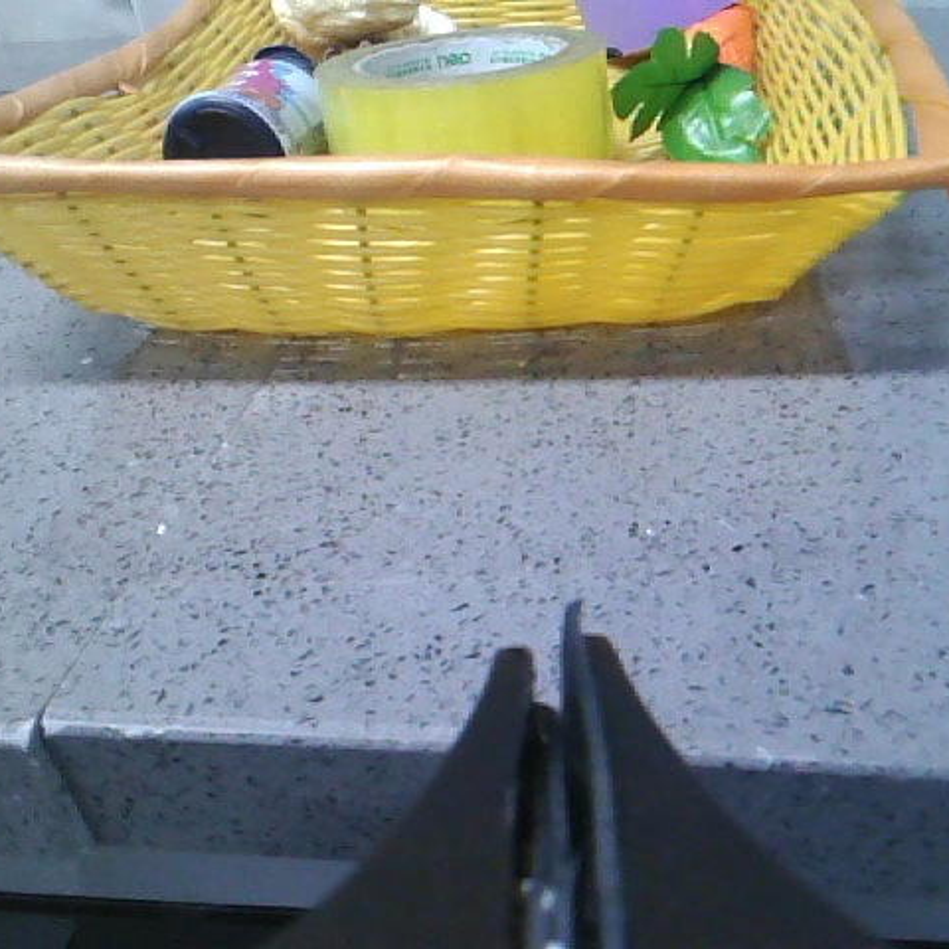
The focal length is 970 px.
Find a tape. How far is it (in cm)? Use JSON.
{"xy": [501, 89], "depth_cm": 33.1}
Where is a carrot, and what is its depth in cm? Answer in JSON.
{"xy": [738, 38], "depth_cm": 42.7}
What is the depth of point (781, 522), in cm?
22.3
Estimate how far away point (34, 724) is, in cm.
18.7
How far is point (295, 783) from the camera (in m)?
0.186
